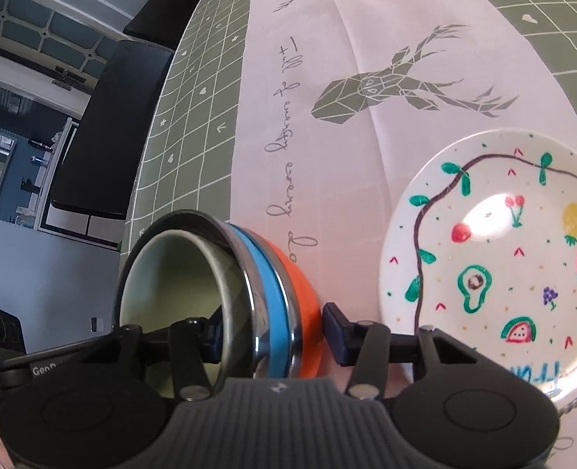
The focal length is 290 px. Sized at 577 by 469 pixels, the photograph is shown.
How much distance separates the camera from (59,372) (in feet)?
0.16

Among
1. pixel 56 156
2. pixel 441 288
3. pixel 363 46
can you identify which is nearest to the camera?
pixel 441 288

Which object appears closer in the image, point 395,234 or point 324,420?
point 324,420

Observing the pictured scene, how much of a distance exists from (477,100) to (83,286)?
1.84 meters

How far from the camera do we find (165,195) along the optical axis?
340mm

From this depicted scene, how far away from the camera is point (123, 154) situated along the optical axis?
42.9cm

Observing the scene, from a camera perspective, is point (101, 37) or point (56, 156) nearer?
point (101, 37)

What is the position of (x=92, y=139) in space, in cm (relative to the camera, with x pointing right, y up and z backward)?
(-34.8, 17.3, -40.8)

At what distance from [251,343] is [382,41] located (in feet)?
0.85

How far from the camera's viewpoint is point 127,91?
1.528ft

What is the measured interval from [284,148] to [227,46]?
26.6 cm

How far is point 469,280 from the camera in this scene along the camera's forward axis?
11.9 centimetres

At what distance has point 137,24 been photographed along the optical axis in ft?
1.67

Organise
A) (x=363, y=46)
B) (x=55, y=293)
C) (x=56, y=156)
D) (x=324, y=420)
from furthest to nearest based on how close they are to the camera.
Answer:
1. (x=56, y=156)
2. (x=55, y=293)
3. (x=363, y=46)
4. (x=324, y=420)

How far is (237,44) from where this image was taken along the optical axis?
0.35m

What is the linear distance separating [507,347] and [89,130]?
61.0cm

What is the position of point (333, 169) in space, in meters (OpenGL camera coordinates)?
(0.033, 0.048, -0.207)

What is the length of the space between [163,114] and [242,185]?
0.28m

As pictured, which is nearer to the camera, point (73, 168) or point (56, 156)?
point (73, 168)

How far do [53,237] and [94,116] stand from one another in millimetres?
1300

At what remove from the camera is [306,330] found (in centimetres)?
11.7

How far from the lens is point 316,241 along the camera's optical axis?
0.660 feet

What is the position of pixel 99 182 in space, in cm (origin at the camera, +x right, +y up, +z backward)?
(-30.7, 8.7, -39.1)
